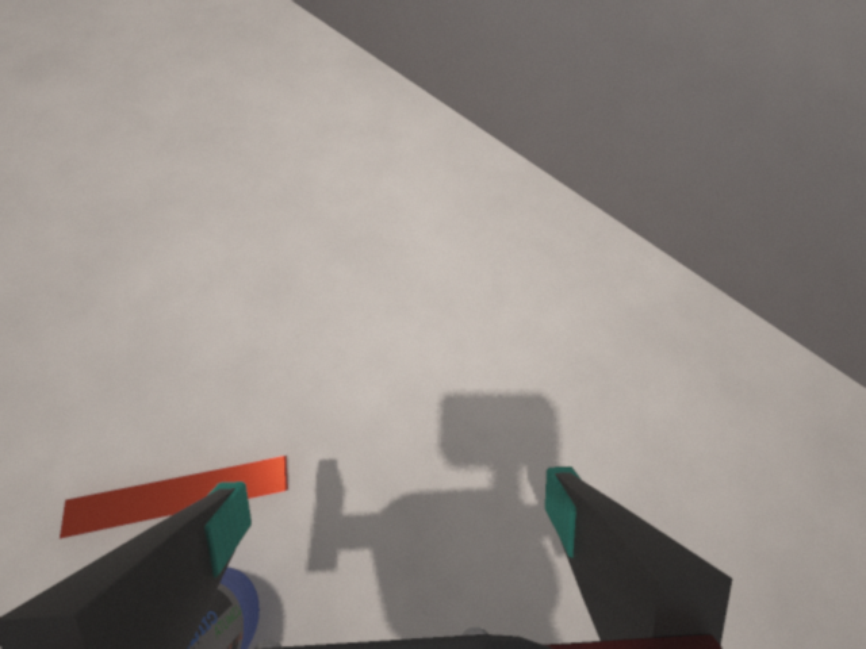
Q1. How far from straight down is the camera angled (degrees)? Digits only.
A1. 19

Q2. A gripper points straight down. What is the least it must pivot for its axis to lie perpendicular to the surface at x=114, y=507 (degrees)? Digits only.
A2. 0

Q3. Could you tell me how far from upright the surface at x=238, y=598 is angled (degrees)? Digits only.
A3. 1

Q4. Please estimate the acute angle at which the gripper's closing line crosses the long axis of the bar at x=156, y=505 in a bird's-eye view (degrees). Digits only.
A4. 9

